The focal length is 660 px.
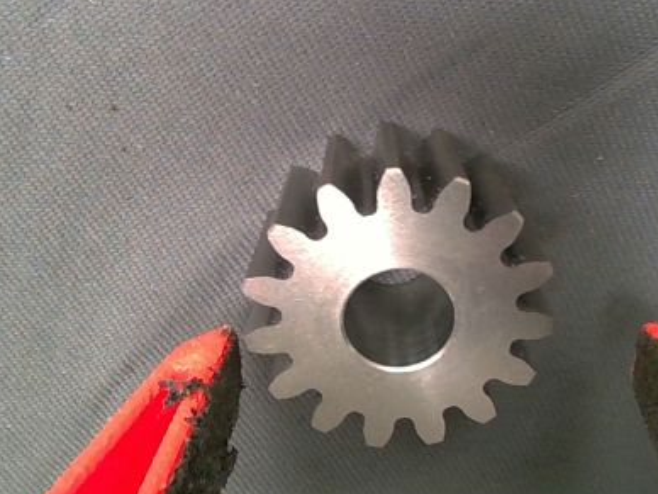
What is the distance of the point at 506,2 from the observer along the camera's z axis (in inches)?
3.62

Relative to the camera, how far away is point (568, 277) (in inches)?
4.26

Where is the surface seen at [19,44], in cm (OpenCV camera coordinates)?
(-4.6, -3.0, 9.8)

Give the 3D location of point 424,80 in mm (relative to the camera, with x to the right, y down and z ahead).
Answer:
(15, -25, 97)

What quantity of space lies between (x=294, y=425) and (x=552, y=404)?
4.7 centimetres

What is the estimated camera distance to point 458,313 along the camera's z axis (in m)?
0.086

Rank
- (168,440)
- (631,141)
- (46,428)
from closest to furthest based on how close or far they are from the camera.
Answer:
(168,440) → (631,141) → (46,428)

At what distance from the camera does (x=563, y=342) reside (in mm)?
113

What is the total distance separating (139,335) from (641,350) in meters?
0.082

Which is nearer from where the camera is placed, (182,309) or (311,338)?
(311,338)

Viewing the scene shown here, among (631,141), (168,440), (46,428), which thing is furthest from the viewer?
(46,428)

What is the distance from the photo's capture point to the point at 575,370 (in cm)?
11.5

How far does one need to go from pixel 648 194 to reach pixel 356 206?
2.06 inches

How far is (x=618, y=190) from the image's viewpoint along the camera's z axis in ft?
0.335

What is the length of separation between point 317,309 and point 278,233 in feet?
0.038

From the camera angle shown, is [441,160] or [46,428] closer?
[441,160]

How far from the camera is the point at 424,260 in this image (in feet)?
0.273

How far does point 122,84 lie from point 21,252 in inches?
1.32

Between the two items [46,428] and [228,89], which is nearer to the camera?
[228,89]

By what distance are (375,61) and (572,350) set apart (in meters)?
0.061

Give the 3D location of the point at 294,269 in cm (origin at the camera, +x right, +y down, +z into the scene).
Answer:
(-0.4, 0.3, 8.4)

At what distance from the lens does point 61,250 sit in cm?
11.1

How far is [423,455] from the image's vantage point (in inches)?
4.85
